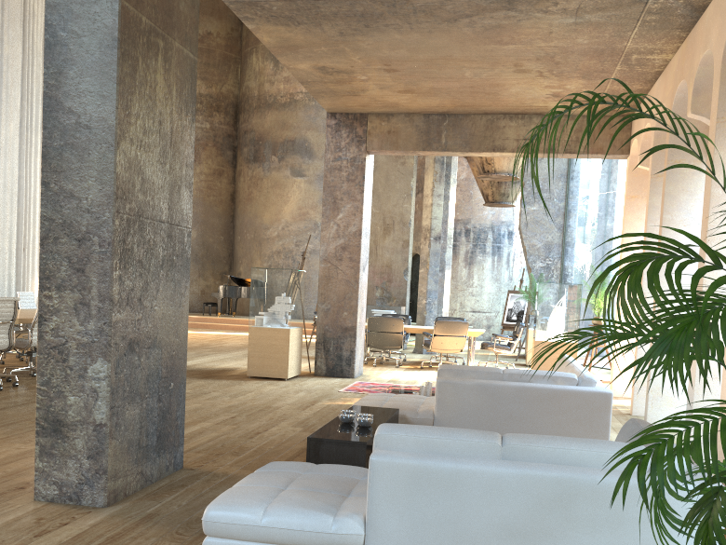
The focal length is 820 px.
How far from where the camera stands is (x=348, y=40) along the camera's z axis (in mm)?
8728

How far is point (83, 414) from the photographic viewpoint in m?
4.45

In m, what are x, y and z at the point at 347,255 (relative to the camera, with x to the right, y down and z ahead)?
(-0.23, -0.24, 12.07)

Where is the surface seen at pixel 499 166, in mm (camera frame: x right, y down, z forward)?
(2620, -2020, 16085)

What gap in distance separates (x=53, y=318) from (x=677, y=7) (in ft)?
19.2

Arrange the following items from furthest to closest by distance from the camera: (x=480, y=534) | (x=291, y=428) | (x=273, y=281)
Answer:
(x=273, y=281), (x=291, y=428), (x=480, y=534)

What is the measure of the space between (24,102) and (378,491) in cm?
1721

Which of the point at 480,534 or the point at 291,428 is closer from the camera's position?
the point at 480,534

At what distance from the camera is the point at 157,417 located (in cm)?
508

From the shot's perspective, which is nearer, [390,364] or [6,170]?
[390,364]

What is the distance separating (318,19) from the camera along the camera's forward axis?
8.10 metres

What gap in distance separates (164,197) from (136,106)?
24.3 inches

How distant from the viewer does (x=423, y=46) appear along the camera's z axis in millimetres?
8799

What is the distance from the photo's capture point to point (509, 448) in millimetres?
3241

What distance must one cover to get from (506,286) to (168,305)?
817 inches

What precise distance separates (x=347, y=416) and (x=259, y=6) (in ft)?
13.9

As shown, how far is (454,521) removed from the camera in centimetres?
315

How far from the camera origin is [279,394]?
31.9 ft

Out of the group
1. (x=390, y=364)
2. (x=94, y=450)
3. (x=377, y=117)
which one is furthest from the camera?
(x=390, y=364)

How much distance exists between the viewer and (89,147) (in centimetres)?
449

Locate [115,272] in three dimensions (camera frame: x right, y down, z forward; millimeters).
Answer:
(-1357, 1, 4487)

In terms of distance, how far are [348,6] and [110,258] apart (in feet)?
13.8

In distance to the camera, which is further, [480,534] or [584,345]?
[480,534]
